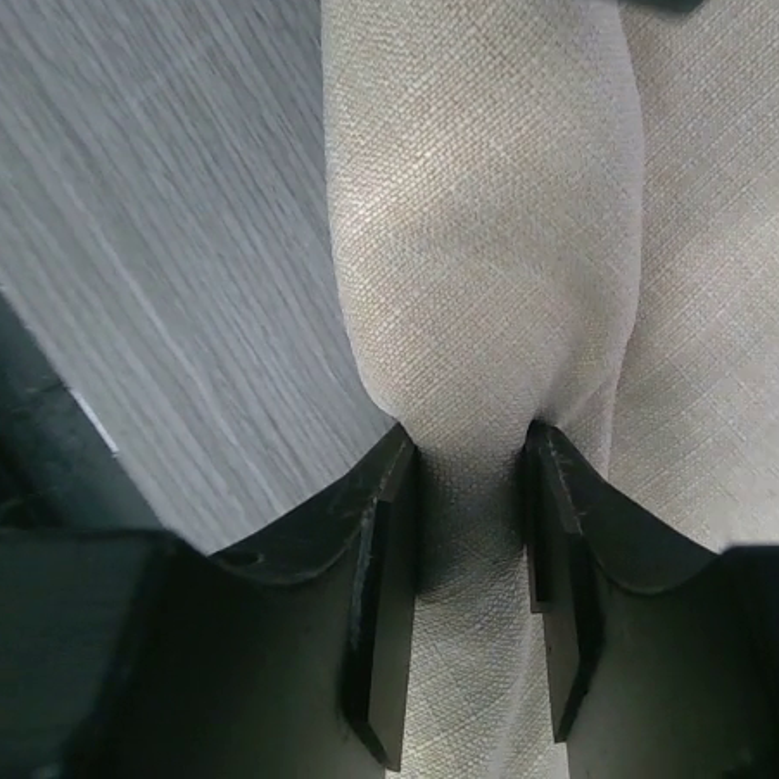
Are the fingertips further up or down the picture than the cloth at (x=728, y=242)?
Down.
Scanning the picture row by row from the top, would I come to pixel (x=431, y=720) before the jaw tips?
No.
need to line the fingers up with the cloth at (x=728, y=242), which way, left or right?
Right.
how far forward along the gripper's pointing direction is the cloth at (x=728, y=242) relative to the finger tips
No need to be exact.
About 28 millimetres.
